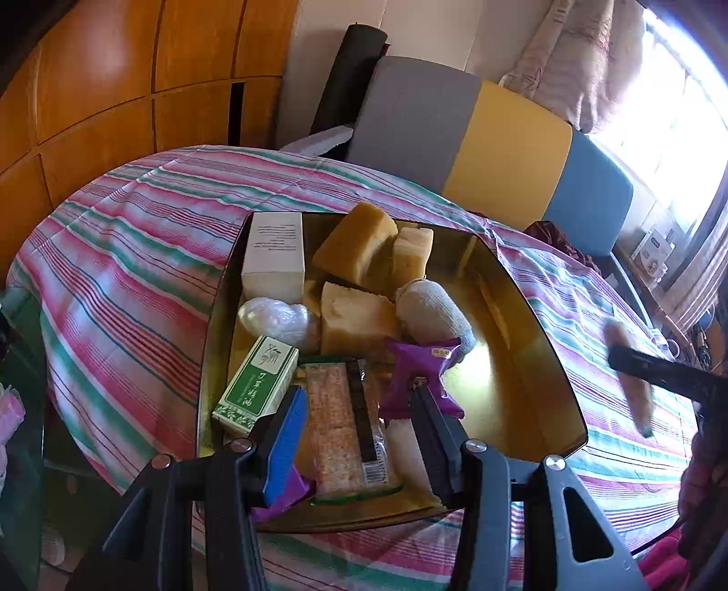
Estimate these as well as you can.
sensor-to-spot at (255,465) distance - 71 mm.
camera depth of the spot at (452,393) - 229 mm.
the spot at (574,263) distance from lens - 489 mm.
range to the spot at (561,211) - 775 mm.
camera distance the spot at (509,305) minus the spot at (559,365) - 73 mm.
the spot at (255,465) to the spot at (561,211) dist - 1138 mm.
